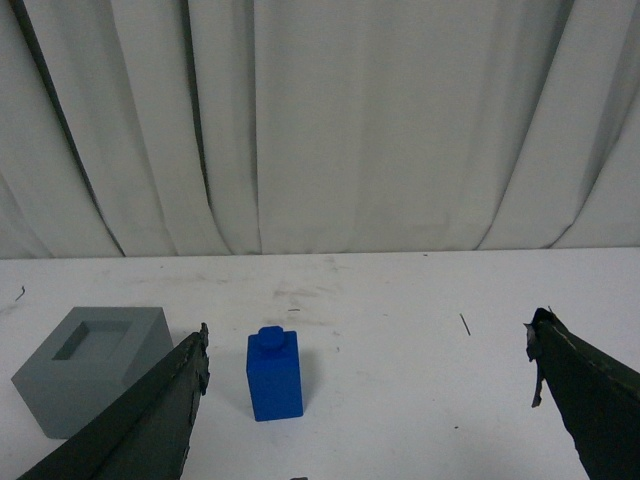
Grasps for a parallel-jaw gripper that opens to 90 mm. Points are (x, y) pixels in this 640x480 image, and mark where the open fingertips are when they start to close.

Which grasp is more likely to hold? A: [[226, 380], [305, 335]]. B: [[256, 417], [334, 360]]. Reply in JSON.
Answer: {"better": "A", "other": "slips"}

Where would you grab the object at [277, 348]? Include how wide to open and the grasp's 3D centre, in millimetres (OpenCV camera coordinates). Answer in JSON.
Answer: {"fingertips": [[236, 367], [310, 359]], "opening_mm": 67, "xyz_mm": [-42, 107, 359]}

